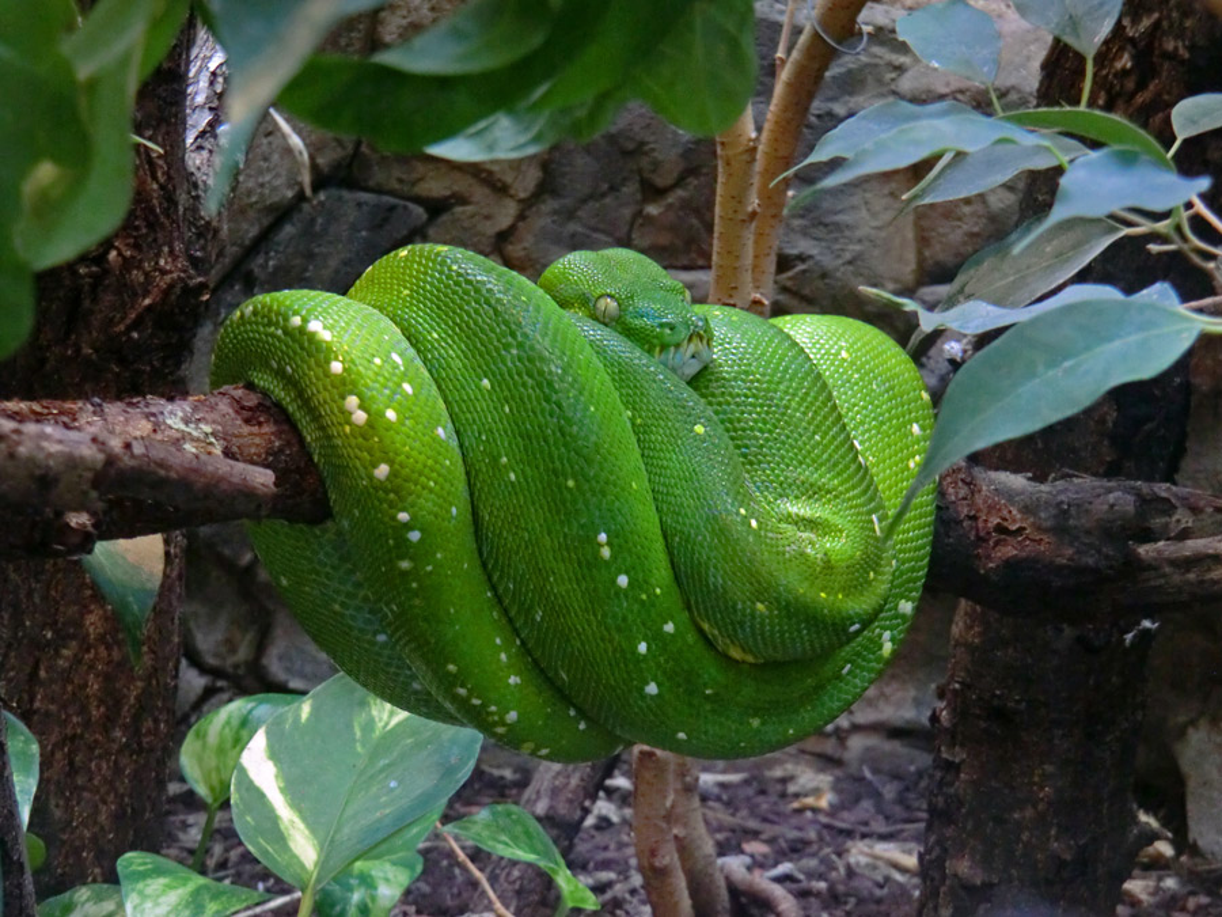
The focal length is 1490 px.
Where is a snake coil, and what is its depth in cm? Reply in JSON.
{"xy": [594, 500], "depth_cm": 43.1}
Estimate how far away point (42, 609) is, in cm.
57.9
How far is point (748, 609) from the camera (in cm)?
44.3
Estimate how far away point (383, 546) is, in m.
0.419
